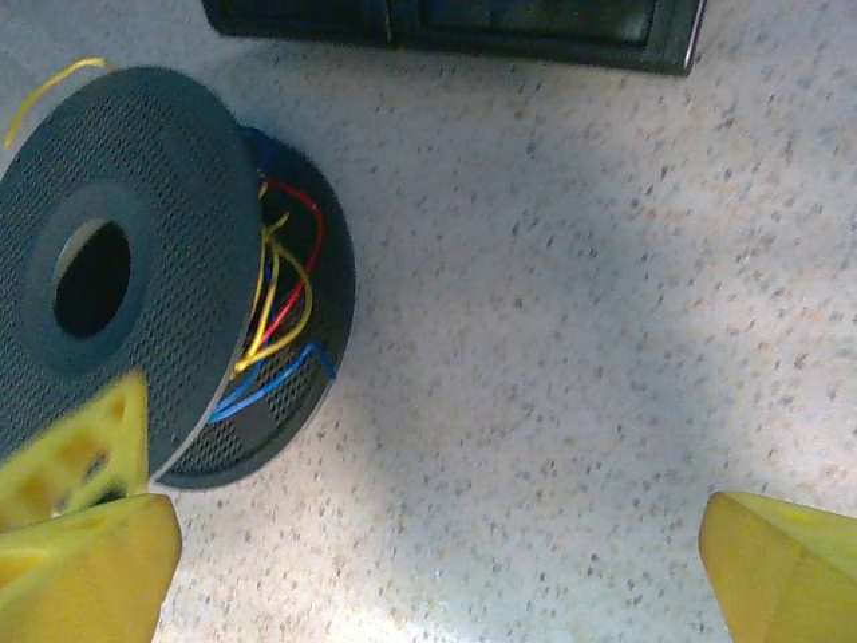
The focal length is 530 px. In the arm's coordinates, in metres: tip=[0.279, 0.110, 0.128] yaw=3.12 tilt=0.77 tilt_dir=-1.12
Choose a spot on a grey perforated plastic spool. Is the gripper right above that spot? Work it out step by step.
Grey perforated plastic spool: at (141, 153)
Going straight down, the gripper lands at: (563, 476)
Error right in the picture ≈ -0.160 m
Error up in the picture ≈ 0.137 m
Picture right, in the arm's axes = (cos(yaw), sin(yaw)) = (cos(3.12), sin(3.12)) = (-1.000, 0.022)
Picture up, in the arm's axes = (-sin(yaw), cos(yaw)) = (-0.022, -1.000)
Move = error right × picture right + error up × picture up = -0.160 × (-1.000, 0.022) + 0.137 × (-0.022, -1.000) = (0.157, -0.141) m
New position = tip + move = (0.279, 0.110) + (0.157, -0.141) = (0.436, -0.031) m
Length of the move = √(0.157² + (-0.141)²) = 0.211 m
Lined up (within 0.02 m)? 0.211 ≥ 0.02, so no
